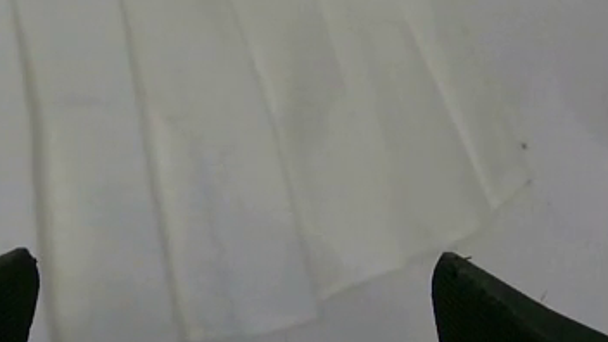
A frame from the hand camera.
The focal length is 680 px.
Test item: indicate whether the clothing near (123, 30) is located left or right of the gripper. Left, as far as I can tell.
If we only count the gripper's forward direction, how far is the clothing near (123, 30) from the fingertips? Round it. 18 cm forward.
